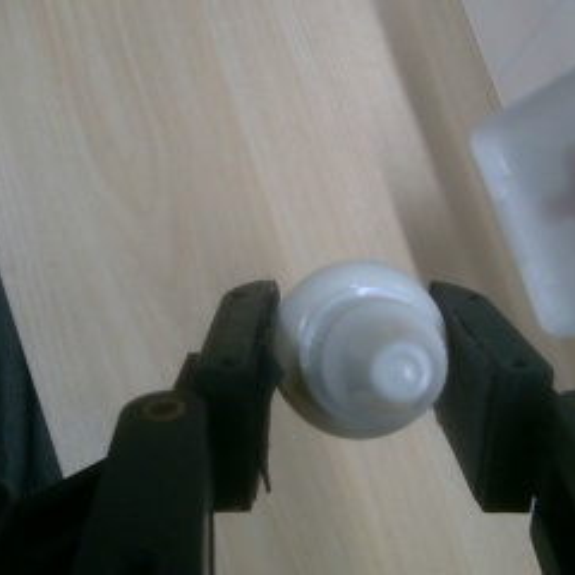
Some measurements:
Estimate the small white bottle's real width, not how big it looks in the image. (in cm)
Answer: approx. 2.8cm
